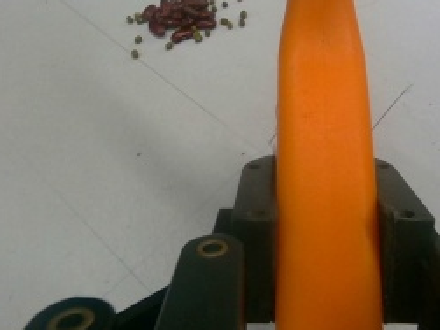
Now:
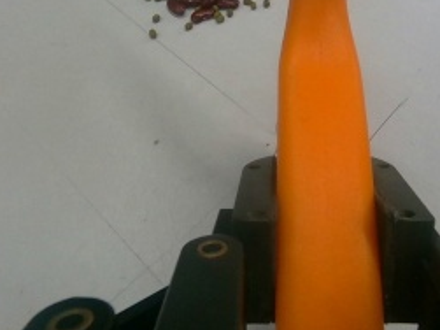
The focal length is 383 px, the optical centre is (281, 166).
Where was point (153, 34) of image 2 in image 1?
[135, 54]
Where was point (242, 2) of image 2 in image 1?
[219, 22]
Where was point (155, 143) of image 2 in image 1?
[137, 155]
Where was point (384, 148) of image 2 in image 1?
hidden
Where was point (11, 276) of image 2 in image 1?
[1, 283]
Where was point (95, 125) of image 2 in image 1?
[81, 140]
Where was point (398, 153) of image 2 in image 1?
hidden
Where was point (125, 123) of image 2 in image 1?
[109, 138]
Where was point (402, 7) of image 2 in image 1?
[369, 23]
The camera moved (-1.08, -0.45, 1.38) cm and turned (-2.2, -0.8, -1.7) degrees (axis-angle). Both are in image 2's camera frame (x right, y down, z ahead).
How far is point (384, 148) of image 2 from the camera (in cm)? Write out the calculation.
Same point in image 1: hidden, so can't triangulate
Estimated depth ≈ 20.6 cm
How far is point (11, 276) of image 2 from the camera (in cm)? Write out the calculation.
Same point in image 1: (1, 283)
Lens distortion: small
Corrected for the turn = (1, 283) rotated by (2.2, 0.8, 1.7) degrees = (9, 258)
Parallax in y = 258 − 276 = -18 px
Pixels from centre = 258 − 166 = 92 px
Depth = (focal length × move down − pixels from centre × move ahead) ÷ parallax = (383 × (-0.45) − 92 × 1.38) ÷ (-18) = (-172.35 − 126.96) ÷ (-18) = -299.31 ÷ (-18) = 16.6 cm
